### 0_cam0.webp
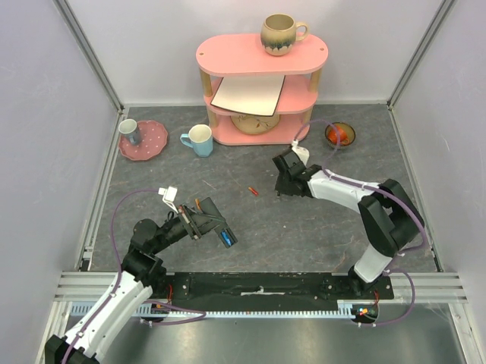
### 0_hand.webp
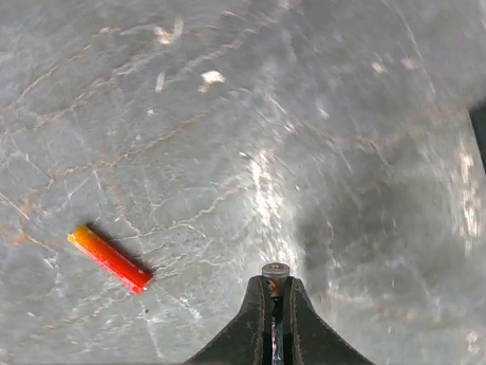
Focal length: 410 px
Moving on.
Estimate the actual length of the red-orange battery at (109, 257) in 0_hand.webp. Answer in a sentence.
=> Based on the photo, the length of the red-orange battery at (109, 257) in 0_hand.webp is estimated at 1.7 in.
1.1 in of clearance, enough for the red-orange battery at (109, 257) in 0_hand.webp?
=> Yes.
